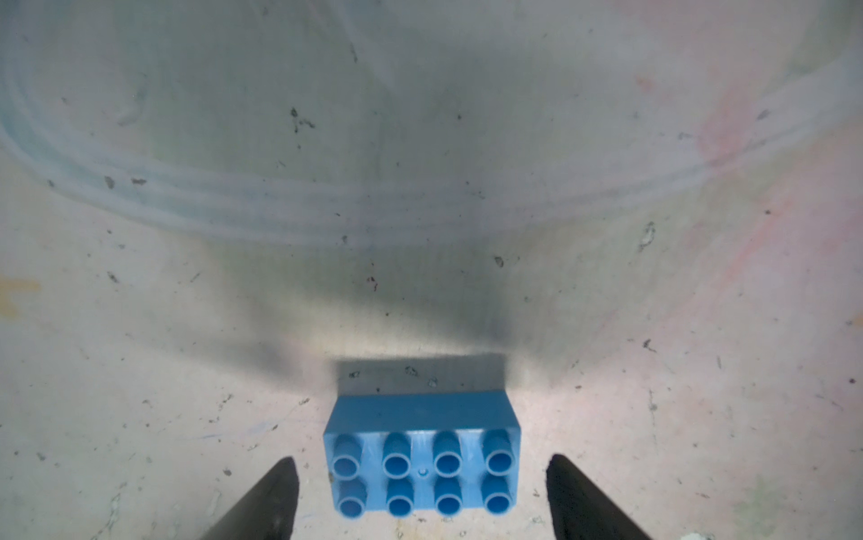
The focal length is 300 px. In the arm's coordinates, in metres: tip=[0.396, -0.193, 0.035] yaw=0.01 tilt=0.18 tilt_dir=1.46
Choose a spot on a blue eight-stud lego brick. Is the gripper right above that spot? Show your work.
Blue eight-stud lego brick: at (423, 467)
Spot straight below the gripper: (422, 447)
Error right in the image: about 0.000 m
Error up in the image: about -0.008 m
Image right, in the arm's axes = (cos(yaw), sin(yaw)) = (cos(0.01), sin(0.01)) = (1.000, 0.010)
Image up, in the arm's axes = (-sin(yaw), cos(yaw)) = (-0.010, 1.000)
Move = error right * image right + error up * image up = 0.000 * (1.000, 0.010) + (-0.008) * (-0.010, 1.000) = (0.000, -0.008) m
Goal = tip + move = (0.396, -0.193) + (0.000, -0.008) = (0.396, -0.201) m
Length of the move = sqrt(0.000^2 + (-0.008)^2) = 0.008 m
Lined up (within 0.02 m)? 0.008 < 0.02, so yes
